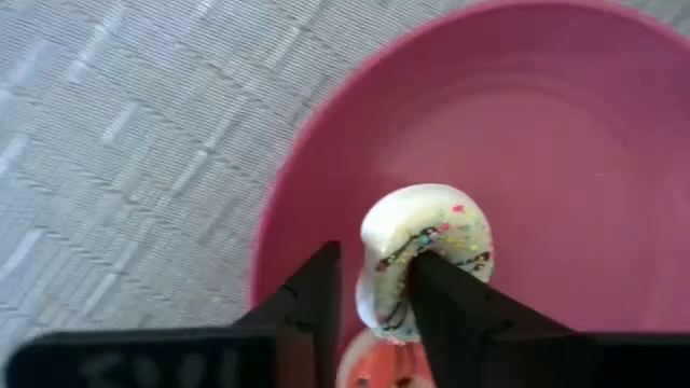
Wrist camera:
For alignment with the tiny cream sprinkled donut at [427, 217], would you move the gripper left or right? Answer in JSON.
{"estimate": "right"}

